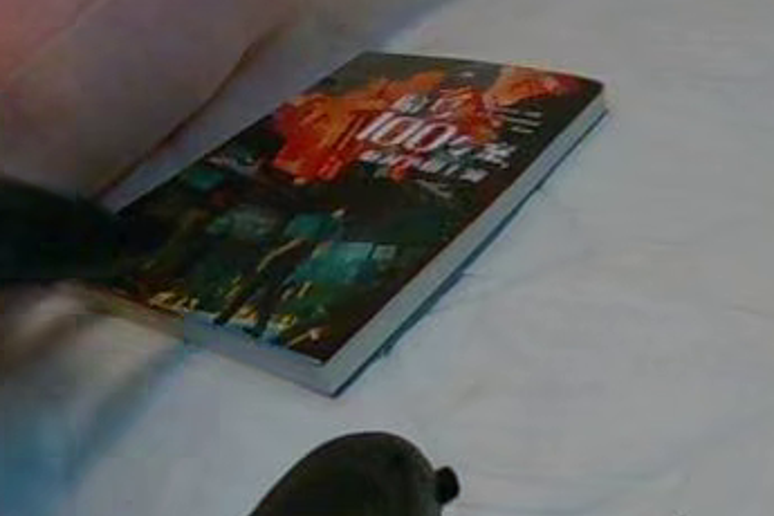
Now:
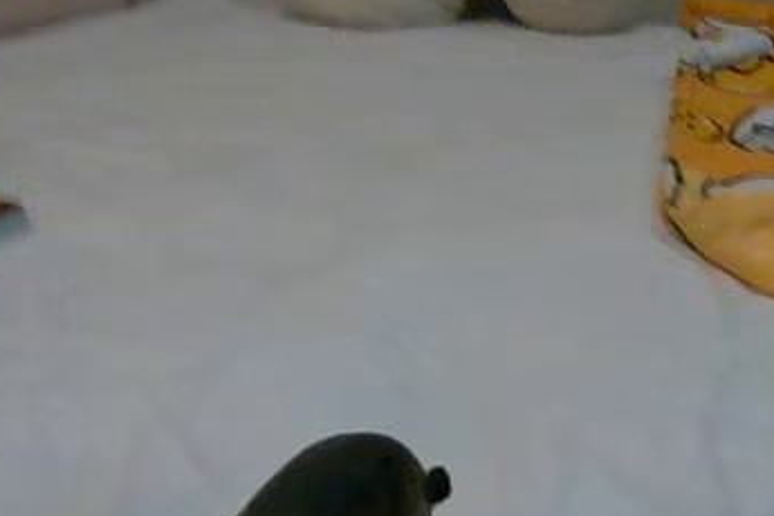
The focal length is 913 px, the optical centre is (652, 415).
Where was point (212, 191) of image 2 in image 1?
out of view
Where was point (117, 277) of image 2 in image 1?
[760, 196]
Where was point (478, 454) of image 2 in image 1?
out of view
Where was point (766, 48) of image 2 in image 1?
out of view
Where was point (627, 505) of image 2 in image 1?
out of view
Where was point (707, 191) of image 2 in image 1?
out of view
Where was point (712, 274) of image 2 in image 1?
out of view
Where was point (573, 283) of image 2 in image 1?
out of view
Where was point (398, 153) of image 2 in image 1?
out of view
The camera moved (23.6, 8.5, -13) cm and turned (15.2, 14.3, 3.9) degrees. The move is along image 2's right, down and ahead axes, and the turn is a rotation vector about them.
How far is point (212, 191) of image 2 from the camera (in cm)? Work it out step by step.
Same point in image 1: out of view, so can't triangulate
Estimated depth ~ 60.1 cm
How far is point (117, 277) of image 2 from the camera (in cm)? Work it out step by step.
Same point in image 1: (760, 196)
Lens distortion: small
With the camera's turn undone = (760, 196) rotated by (-15.2, -14.3, -3.9) degrees = (523, 444)
Disparity in x = 523 - 117 = 406 px
Pixels from centre = 523 - 652 = -129 px
Depth = (focal length * move right - pixels from centre * move ahead) / disparity = (913 * 23.6 - (-129) * (-13)) / 406 = (21546.8 - 1677) / 406 = 19869.8 / 406 = 48.9 cm
